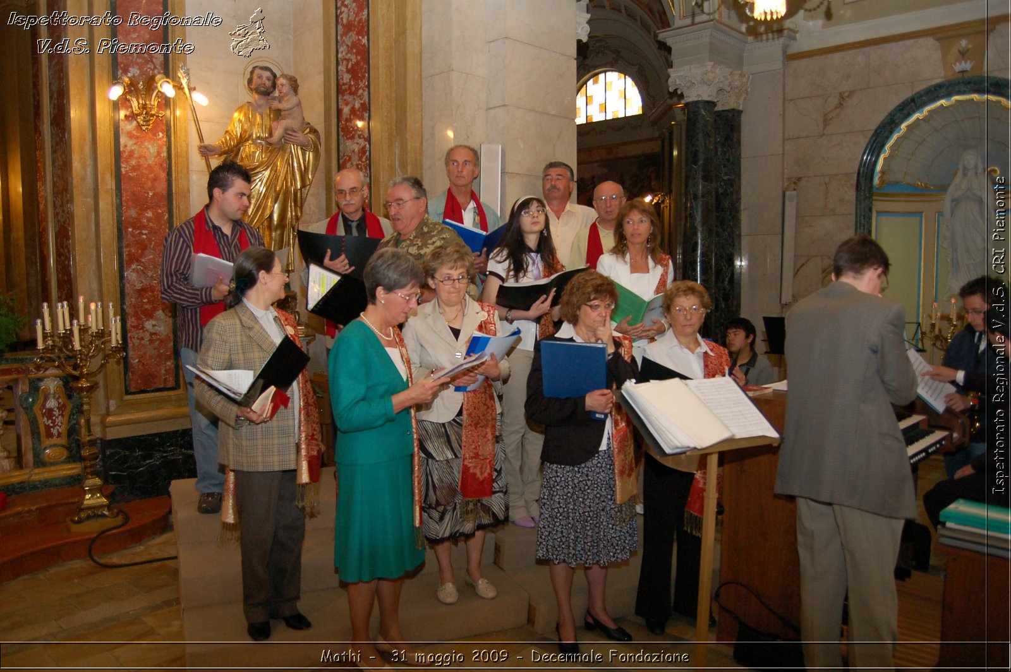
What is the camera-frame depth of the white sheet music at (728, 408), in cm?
262.5
